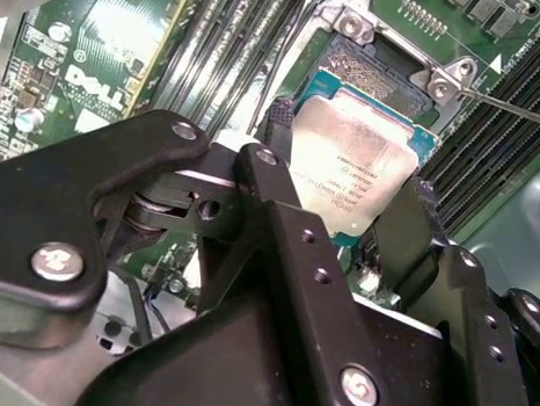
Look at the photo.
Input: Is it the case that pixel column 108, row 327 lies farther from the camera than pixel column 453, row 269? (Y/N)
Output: Y
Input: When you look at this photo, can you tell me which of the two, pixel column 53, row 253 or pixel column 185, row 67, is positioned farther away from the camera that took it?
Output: pixel column 185, row 67
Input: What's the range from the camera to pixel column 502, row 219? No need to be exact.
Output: 22cm
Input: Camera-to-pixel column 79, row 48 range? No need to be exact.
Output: 20cm
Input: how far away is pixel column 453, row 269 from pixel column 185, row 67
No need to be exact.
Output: 14cm
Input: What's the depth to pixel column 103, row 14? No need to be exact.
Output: 19cm
